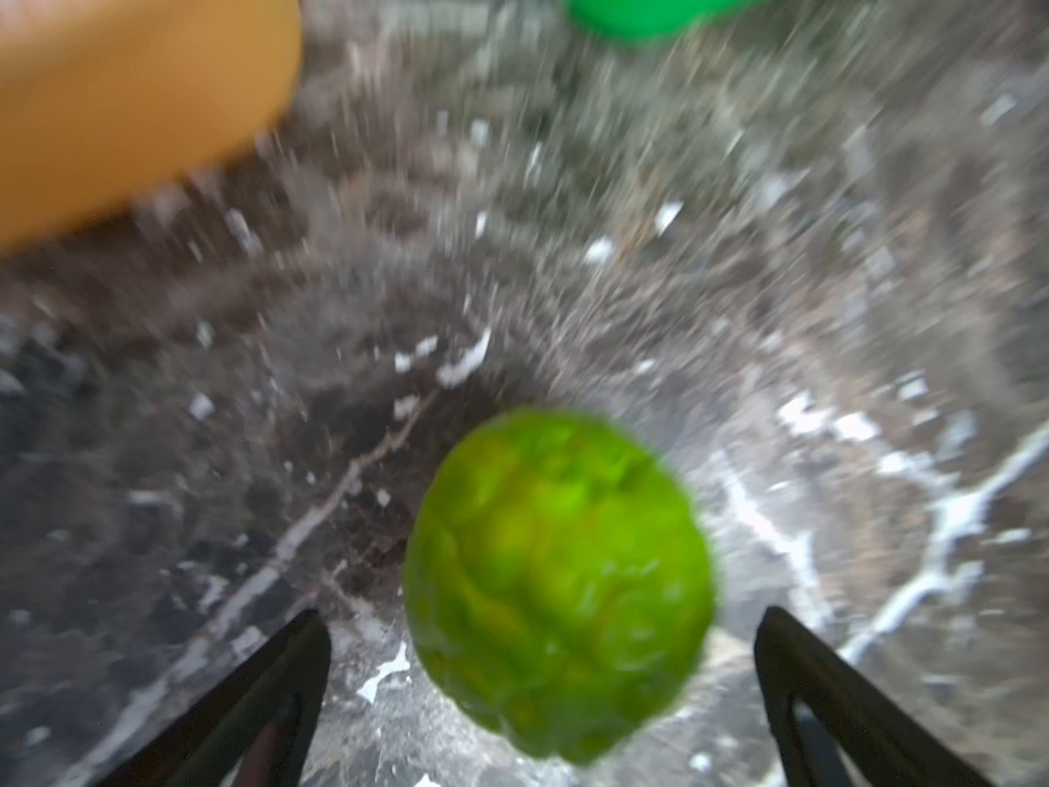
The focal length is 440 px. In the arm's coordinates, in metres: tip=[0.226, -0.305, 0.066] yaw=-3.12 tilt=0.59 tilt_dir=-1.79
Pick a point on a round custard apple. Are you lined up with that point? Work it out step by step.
Round custard apple: at (560, 591)
Where the gripper would land: (538, 631)
Error right in the picture ≈ 0.001 m
Error up in the picture ≈ 0.015 m
Picture right, in the arm's axes = (cos(yaw), sin(yaw)) = (cos(-3.12), sin(-3.12)) = (-1.000, -0.022)
Picture up, in the arm's axes = (-sin(yaw), cos(yaw)) = (0.022, -1.000)
Move = error right × picture right + error up × picture up = 0.001 × (-1.000, -0.022) + 0.015 × (0.022, -1.000) = (-0.001, -0.015) m
Target = tip + move = (0.226, -0.305) + (-0.001, -0.015) = (0.225, -0.320) m
Distance to move = √((-0.001)² + (-0.015)²) = 0.015 m
Lined up (within 0.02 m)? 0.015 < 0.02, so yes
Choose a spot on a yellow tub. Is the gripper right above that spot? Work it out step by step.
Yellow tub: at (79, 100)
Where the gripper would land: (538, 631)
Error right in the picture ≈ -0.092 m
Error up in the picture ≈ 0.103 m
Picture right, in the arm's axes = (cos(yaw), sin(yaw)) = (cos(-3.12), sin(-3.12)) = (-1.000, -0.022)
Picture up, in the arm's axes = (-sin(yaw), cos(yaw)) = (0.022, -1.000)
Move = error right × picture right + error up × picture up = -0.092 × (-1.000, -0.022) + 0.103 × (0.022, -1.000) = (0.094, -0.101) m
Target = tip + move = (0.226, -0.305) + (0.094, -0.101) = (0.320, -0.406) m
Distance to move = √(0.094² + (-0.101)²) = 0.138 m
Lined up (within 0.02 m)? 0.138 ≥ 0.02, so no
